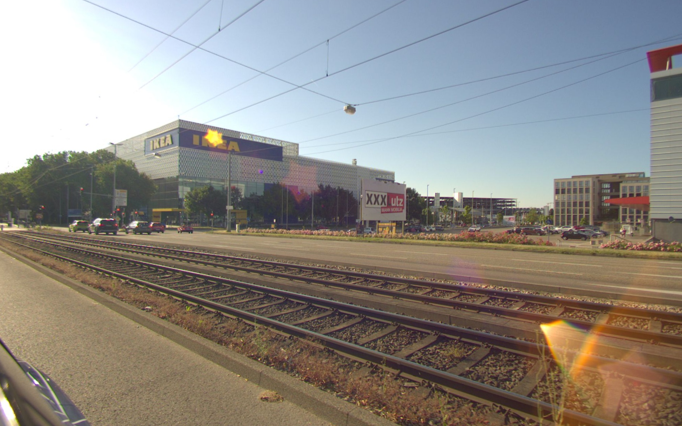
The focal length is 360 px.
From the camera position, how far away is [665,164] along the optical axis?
53146 mm

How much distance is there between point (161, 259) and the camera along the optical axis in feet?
49.7

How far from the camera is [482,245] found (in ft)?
76.9

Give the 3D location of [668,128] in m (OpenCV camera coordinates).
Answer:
(47.54, -11.94, 52.92)

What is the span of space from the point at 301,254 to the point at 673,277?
1294 centimetres

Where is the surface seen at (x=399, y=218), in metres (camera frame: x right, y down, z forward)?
(6.80, 0.57, 41.78)

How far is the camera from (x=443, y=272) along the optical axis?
34.5ft

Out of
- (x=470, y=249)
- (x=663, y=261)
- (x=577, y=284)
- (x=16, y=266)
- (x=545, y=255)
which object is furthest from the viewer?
(x=470, y=249)

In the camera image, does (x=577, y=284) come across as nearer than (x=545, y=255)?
Yes

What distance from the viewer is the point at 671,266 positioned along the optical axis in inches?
526

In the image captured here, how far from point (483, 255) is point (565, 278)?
7.38 m

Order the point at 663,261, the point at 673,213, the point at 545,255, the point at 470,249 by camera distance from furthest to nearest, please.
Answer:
the point at 673,213 > the point at 470,249 > the point at 545,255 > the point at 663,261

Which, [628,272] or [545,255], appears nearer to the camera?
[628,272]

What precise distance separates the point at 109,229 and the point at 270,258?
30.2 metres

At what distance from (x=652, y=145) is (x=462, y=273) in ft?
203

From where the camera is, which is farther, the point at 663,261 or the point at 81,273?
the point at 663,261

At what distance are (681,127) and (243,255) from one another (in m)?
65.5

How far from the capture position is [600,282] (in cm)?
904

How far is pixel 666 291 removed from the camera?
7.85 metres

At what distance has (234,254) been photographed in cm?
1656

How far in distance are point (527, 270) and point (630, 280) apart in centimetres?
248

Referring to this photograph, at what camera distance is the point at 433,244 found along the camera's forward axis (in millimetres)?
25659

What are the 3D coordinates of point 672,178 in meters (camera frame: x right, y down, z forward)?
(47.80, -4.95, 52.57)
